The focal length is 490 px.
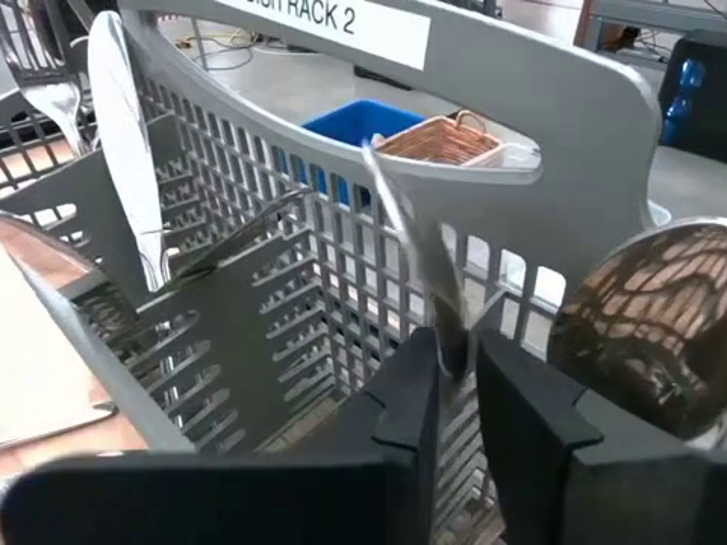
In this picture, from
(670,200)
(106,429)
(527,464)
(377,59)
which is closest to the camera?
(527,464)

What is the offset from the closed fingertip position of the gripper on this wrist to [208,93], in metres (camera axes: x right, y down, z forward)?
(-0.084, -0.092, 0.101)

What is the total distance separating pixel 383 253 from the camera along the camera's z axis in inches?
6.86

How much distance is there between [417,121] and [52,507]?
2.153 m

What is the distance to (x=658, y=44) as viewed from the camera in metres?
2.441

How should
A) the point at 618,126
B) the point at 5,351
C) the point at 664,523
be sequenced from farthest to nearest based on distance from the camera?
the point at 5,351 → the point at 618,126 → the point at 664,523

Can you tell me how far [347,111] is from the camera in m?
2.214

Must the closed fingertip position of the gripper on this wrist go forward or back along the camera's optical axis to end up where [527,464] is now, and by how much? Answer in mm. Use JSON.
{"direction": "back", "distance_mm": 36}

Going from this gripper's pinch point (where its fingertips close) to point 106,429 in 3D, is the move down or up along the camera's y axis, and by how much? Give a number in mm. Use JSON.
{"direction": "down", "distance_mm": 65}

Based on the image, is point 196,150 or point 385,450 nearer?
point 385,450

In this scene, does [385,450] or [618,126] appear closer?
[385,450]

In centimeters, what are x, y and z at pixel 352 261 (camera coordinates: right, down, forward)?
(-0.4, -0.4, 18.8)

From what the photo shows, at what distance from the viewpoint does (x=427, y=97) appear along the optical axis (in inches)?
108.72

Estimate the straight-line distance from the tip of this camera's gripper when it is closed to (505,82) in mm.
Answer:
63

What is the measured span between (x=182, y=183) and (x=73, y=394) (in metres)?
0.138

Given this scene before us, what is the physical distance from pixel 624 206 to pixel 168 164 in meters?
0.219

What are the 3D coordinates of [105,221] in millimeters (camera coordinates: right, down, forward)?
(-125, -25, 250)

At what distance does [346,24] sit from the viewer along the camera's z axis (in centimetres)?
14.0

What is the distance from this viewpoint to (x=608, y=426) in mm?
61

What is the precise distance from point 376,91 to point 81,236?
283.2cm

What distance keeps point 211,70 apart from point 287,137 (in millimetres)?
3440

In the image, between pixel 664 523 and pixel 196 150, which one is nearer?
pixel 664 523

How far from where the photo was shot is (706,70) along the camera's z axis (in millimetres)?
1965

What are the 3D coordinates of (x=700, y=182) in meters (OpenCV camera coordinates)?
(1.445, -0.387, 1.975)

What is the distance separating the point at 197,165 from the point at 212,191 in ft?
0.048

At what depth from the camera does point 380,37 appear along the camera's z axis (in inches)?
5.18

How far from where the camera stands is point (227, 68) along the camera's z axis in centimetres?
326.2
